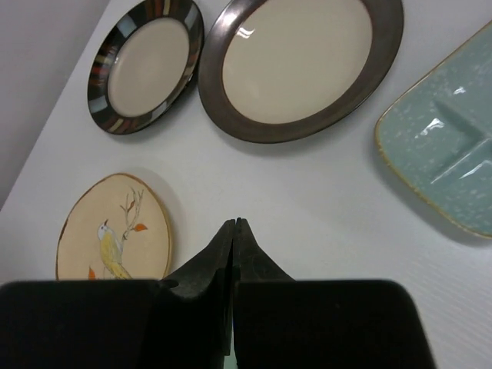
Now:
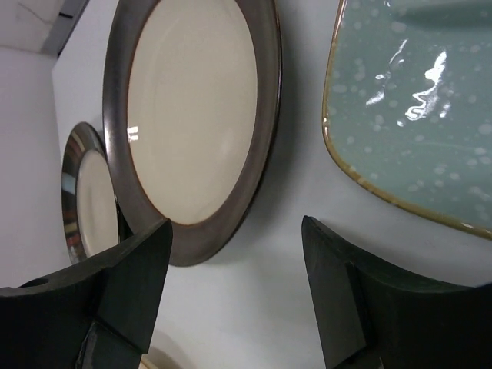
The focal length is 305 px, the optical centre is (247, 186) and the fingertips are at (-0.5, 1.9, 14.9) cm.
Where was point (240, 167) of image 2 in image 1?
[312, 112]
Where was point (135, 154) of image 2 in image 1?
[232, 46]
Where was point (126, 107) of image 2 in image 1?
[253, 11]
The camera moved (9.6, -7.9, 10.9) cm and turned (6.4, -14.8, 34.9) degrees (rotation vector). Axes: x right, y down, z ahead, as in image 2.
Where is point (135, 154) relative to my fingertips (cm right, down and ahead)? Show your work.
Match in image 1: (232, 46)
Lens distortion: small
Without the rotation = (232, 46) rotated by (-6.4, 14.8, -34.9) degrees = (241, 94)
Disparity in x = 241 - 135 = 106 px
Pixels from centre = 241 - 247 = -6 px
Depth = (focal length * move right - pixels from centre * move ahead) / disparity = (305 * 9.6 - (-6) * 10.9) / 106 = (2928 - (-65.4)) / 106 = 2993.4 / 106 = 28.2 cm
Right of the camera = (x - centre x) * depth / focal length = (135 - 247) * 28.2 / 305 = -10.4 cm
Down from the camera = (y - centre y) * depth / focal length = (154 - 186) * 28.2 / 305 = -3.0 cm
From the fingertips = (right, down, depth) - fingertips = (-10.4, -3.0, 28.2) - (-0.5, 1.9, 14.9) = (-9.9, -4.9, 13.3) cm
Between the fingers? no
